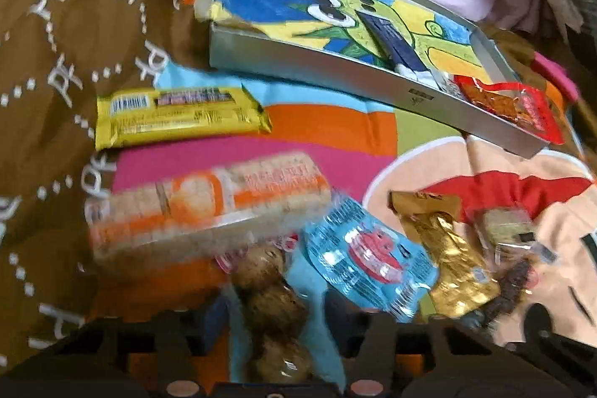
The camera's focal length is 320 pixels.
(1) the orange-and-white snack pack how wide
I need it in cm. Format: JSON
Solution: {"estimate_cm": 4.1}
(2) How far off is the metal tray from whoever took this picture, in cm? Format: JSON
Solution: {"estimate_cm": 19.5}
